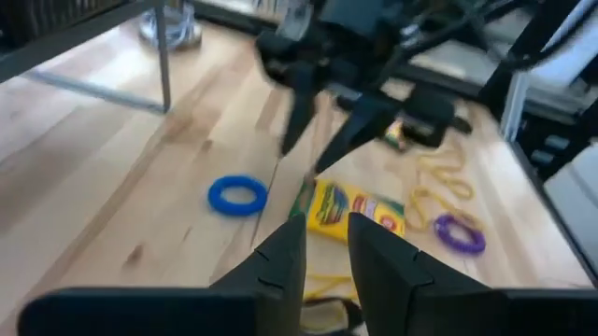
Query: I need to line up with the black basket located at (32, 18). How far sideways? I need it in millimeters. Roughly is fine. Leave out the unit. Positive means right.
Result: -159
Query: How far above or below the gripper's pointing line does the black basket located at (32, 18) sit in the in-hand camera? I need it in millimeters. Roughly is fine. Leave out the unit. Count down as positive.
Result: -78
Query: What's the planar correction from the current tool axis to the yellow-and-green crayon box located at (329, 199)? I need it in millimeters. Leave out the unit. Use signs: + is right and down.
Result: 18, 77
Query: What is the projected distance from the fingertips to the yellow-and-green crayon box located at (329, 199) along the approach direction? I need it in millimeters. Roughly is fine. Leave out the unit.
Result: 185
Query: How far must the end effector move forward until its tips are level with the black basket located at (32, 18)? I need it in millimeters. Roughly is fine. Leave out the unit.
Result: 88
